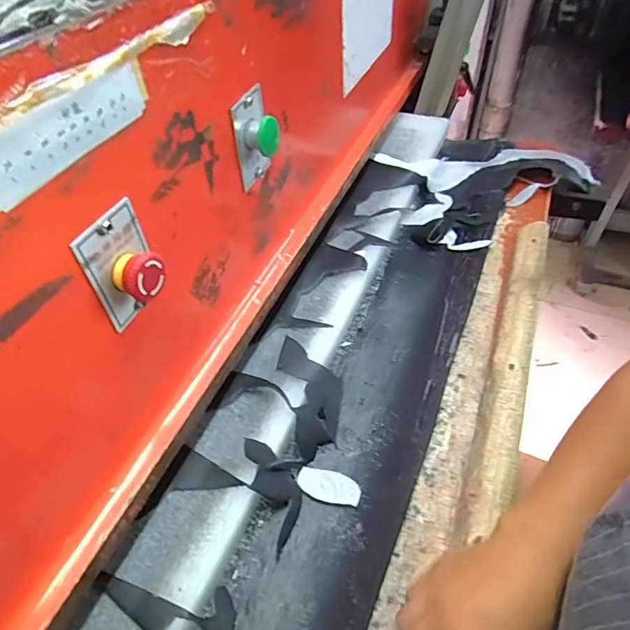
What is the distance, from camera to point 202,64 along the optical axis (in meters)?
0.388

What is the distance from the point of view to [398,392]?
0.567 m

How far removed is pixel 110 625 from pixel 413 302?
496 mm

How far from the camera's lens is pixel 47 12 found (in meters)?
0.281

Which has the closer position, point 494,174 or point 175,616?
point 175,616

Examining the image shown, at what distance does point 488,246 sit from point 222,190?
1.395ft

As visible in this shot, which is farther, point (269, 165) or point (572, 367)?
point (572, 367)

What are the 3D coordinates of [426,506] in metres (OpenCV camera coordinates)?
(0.110, 0.189, 0.470)

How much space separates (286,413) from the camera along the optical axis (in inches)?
20.84

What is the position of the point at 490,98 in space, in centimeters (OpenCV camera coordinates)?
(70.5, -86.7, 191.5)

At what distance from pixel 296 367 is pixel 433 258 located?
1.020 ft

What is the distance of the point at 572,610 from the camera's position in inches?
10.59

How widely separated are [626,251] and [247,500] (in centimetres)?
201.5

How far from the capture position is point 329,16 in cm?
64.8

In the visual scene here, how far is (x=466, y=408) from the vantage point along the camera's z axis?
1.774ft

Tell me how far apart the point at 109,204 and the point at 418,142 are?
28.55 inches

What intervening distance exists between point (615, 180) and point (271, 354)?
1.755m

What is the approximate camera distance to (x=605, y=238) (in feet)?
6.380

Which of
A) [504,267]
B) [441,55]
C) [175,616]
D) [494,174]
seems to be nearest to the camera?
[175,616]

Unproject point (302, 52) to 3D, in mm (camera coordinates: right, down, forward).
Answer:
(-20, -405, 735)

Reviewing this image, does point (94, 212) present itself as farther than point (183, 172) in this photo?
No

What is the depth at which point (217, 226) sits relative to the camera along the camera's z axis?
474mm

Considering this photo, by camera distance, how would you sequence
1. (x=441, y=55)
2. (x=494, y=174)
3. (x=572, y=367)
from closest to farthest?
(x=494, y=174) < (x=441, y=55) < (x=572, y=367)
